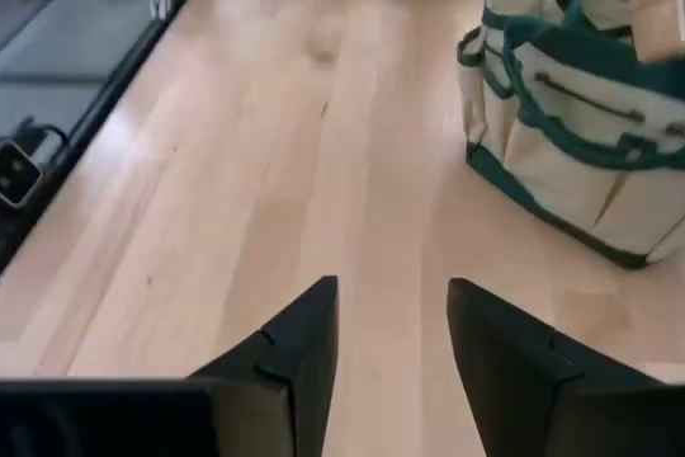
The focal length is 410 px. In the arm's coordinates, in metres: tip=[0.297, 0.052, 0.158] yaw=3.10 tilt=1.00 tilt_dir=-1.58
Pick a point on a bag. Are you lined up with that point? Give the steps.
Bag: at (603, 151)
Where the gripper would land if lowered straight down: (392, 430)
Offset right in the picture ≈ 0.128 m
Offset up in the picture ≈ 0.129 m
Picture right, in the arm's axes = (cos(yaw), sin(yaw)) = (cos(3.10), sin(3.10)) = (-0.999, 0.042)
Picture up, in the arm's axes = (-sin(yaw), cos(yaw)) = (-0.042, -0.999)
Move = offset right · picture right + offset up · picture up = 0.128 · (-0.999, 0.042) + 0.129 · (-0.042, -0.999) = (-0.133, -0.123) m
New position = tip + move = (0.297, 0.052) + (-0.133, -0.123) = (0.164, -0.071) m
Distance to move = √((-0.133)² + (-0.123)²) = 0.181 m
Lined up (within 0.02 m)? 0.181 ≥ 0.02, so no
